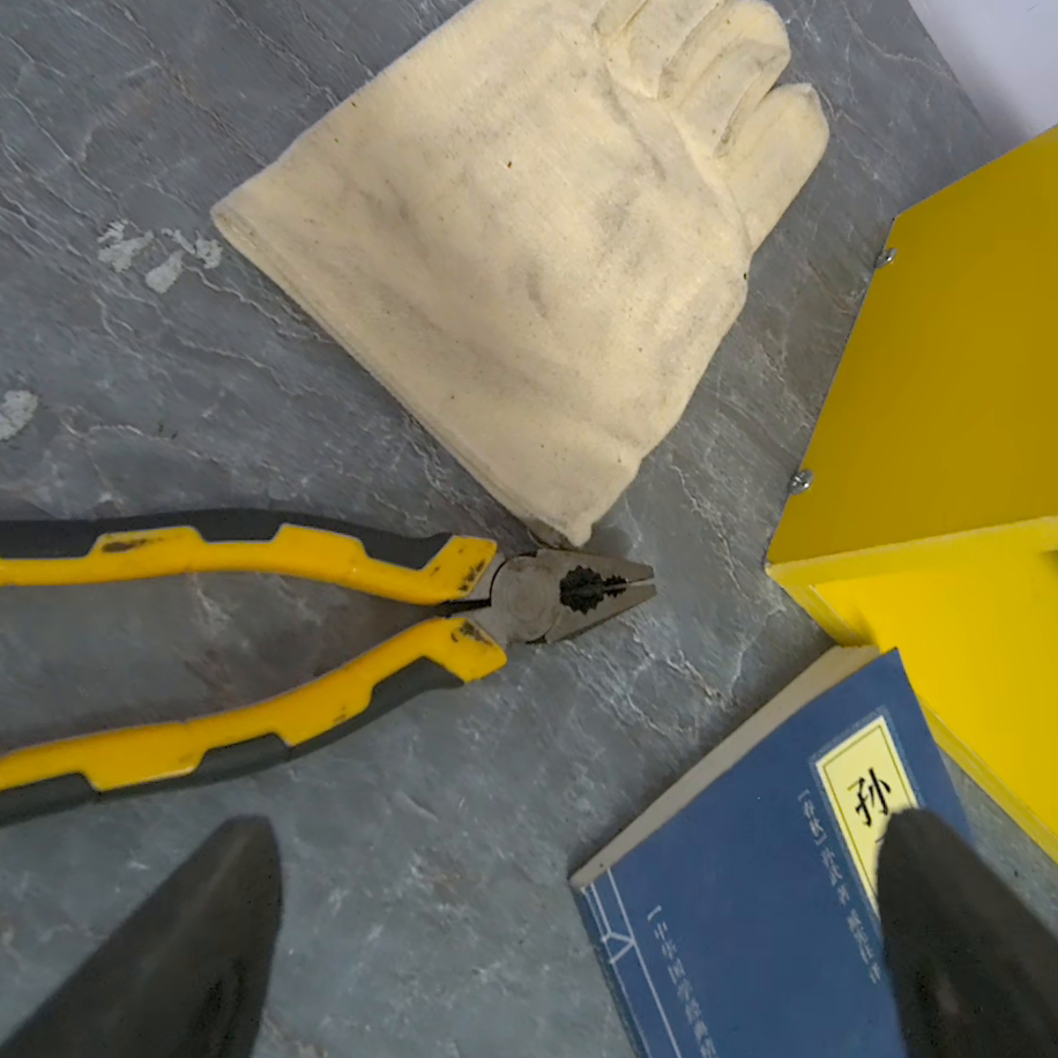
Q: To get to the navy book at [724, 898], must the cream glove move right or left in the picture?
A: right
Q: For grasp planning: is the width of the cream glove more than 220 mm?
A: No.
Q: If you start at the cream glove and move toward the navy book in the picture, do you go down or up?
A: down
